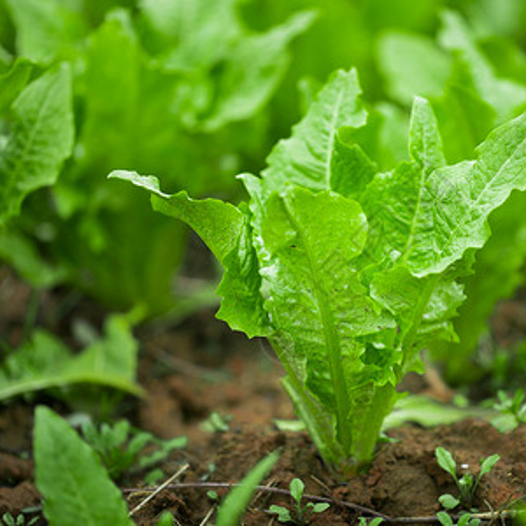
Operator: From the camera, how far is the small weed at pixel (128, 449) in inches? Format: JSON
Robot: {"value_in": 25.6}
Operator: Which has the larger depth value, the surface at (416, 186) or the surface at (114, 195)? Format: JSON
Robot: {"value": "surface at (114, 195)"}
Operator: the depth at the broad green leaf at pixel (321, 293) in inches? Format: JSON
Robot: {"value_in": 21.8}
